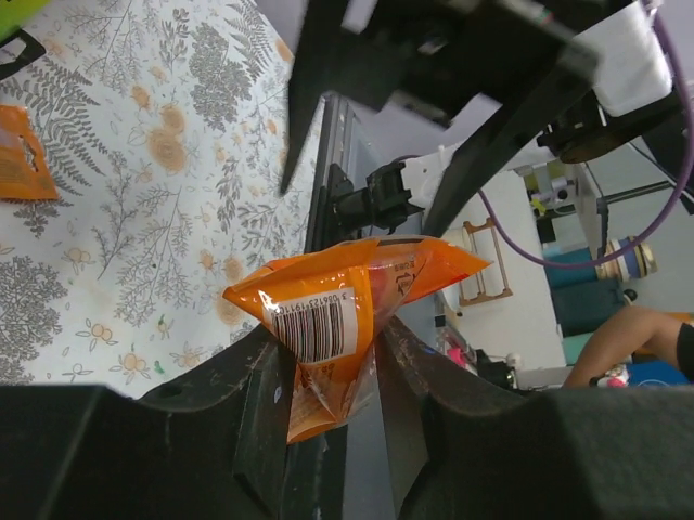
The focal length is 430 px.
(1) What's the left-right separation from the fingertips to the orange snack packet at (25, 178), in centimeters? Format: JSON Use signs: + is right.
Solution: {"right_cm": -22.0}
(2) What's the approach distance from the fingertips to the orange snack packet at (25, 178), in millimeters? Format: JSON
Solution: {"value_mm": 153}
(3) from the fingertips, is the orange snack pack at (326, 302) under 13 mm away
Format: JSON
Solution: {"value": false}
